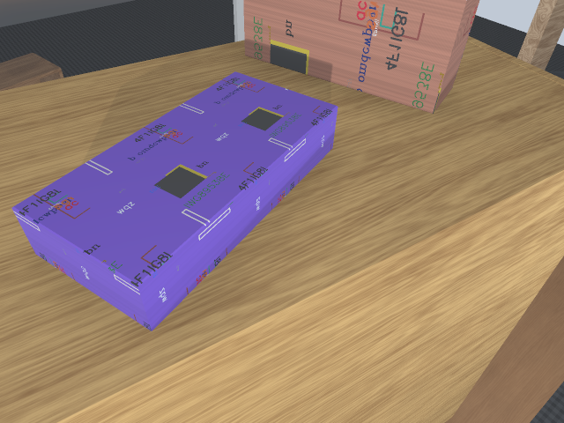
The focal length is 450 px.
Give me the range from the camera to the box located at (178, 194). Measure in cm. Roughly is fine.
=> approximately 24 centimeters
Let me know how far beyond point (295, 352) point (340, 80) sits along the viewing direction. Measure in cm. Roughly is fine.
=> approximately 14 centimeters
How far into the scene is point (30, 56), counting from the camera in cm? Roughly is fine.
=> approximately 143 centimeters
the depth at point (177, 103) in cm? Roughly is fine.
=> approximately 38 centimeters
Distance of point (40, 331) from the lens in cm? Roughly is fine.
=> approximately 22 centimeters
